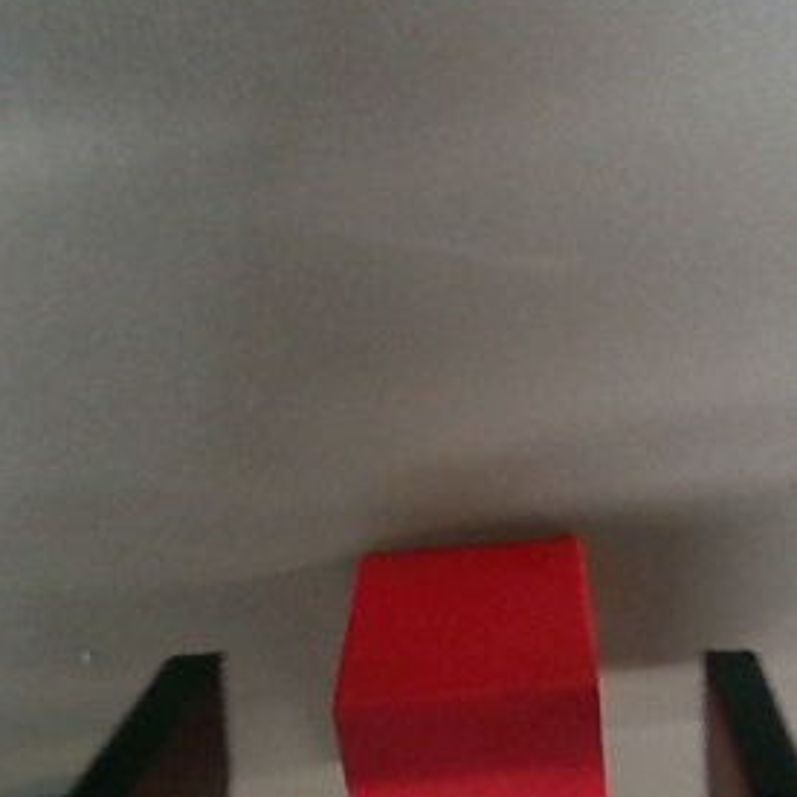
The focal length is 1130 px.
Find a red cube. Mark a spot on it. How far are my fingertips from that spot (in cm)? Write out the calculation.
Where the fingertips would meet: pixel (463, 696), depth ≈ 16.4 cm
Red cube: pixel (473, 754), depth ≈ 14.8 cm
Ahead = object depth - fingertip depth = 14.8 - 16.4 = -1.6 cm
Right of the fingertips ≈ 0.2 cm
Down from the fingertips ≈ 0.2 cm
Distance = √(ahead² + right² + down²) = √((-1.6)² + 0.2² + 0.2²) = 1.6 cm
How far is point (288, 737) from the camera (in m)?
0.187
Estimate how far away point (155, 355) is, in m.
0.163
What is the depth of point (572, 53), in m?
0.150
